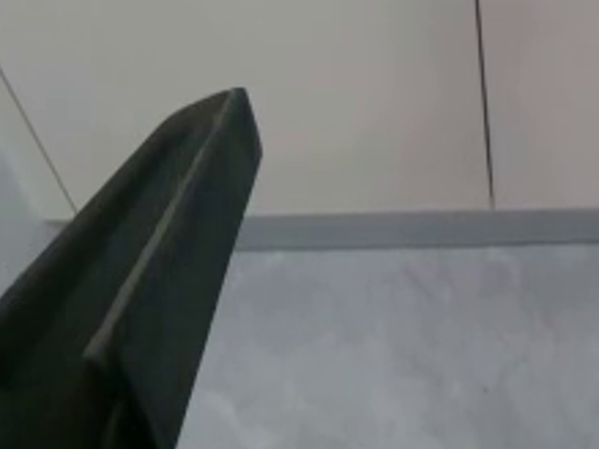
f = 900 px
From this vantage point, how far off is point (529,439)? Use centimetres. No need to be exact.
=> 84 cm
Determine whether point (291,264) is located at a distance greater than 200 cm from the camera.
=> no
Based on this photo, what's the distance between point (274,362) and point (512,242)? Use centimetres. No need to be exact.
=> 29 cm
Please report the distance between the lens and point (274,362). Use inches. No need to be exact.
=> 38 in
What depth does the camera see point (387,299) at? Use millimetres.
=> 998 mm
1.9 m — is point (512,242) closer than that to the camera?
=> yes
